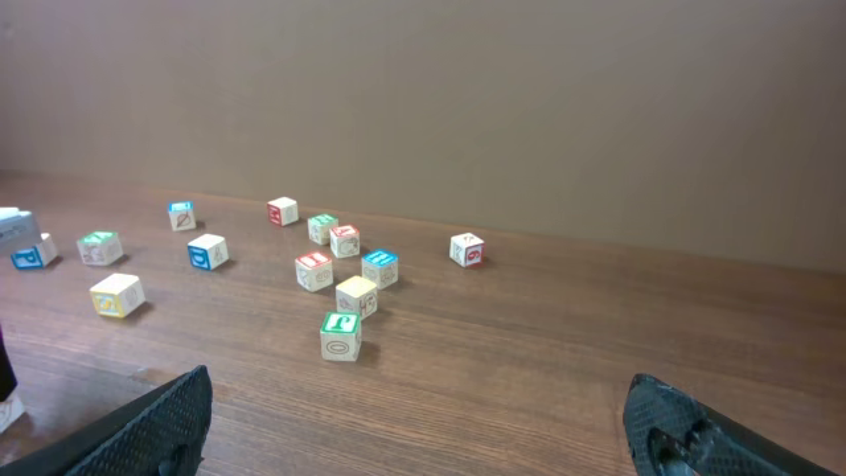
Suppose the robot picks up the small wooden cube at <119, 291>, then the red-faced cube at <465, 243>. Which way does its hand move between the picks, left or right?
right
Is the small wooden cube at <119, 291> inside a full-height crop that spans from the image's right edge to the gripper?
no
